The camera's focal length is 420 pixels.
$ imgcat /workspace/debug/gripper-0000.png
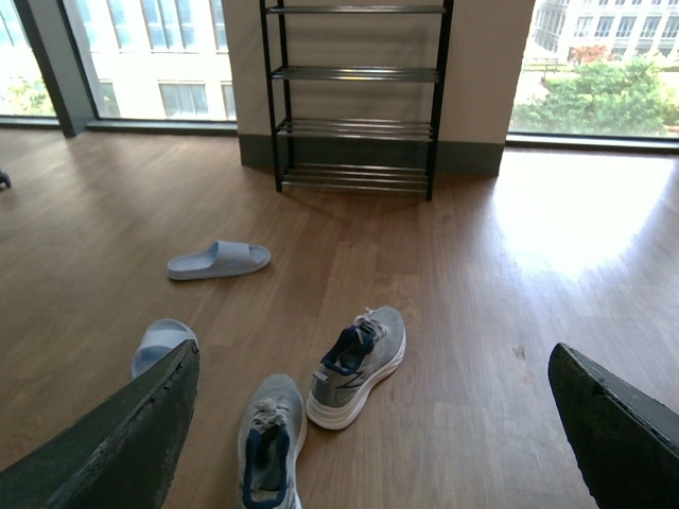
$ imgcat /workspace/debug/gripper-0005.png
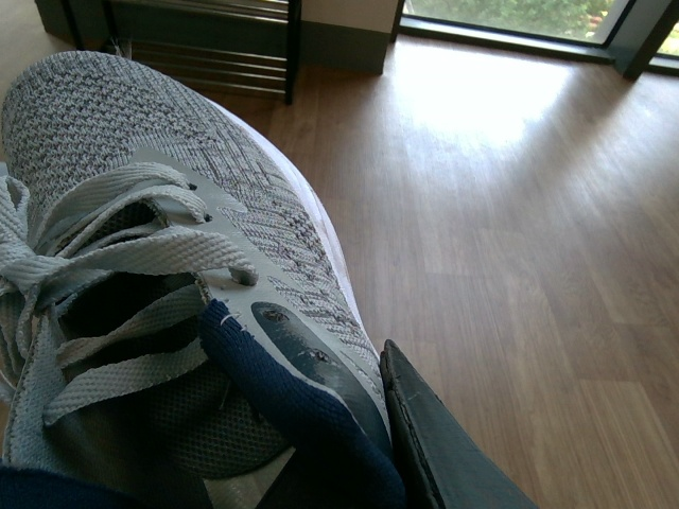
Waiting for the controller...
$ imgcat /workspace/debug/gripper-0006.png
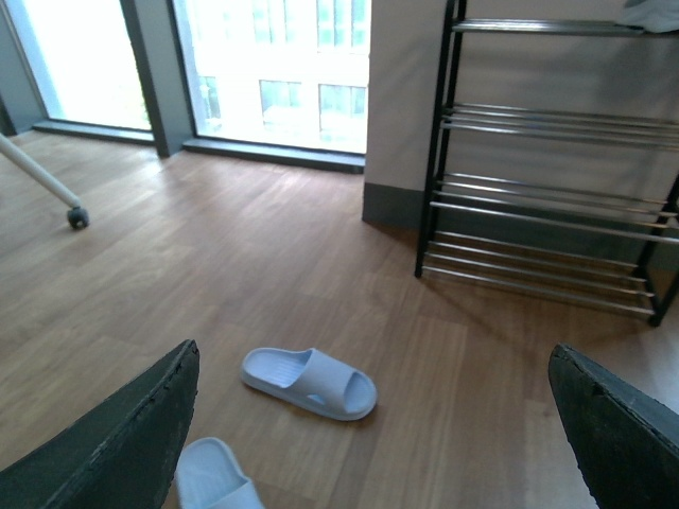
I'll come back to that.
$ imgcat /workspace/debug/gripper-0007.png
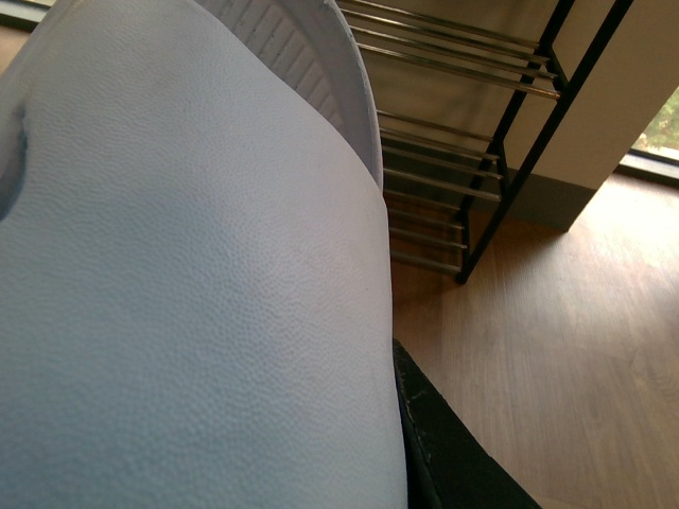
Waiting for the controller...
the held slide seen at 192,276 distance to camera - 5.7 cm
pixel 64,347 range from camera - 5.5 cm
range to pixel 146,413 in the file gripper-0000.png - 7.6 cm
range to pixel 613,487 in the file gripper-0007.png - 56.6 cm
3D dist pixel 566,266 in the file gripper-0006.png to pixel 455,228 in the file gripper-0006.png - 29.4 cm
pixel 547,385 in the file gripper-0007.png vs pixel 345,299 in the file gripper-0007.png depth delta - 57.9 cm
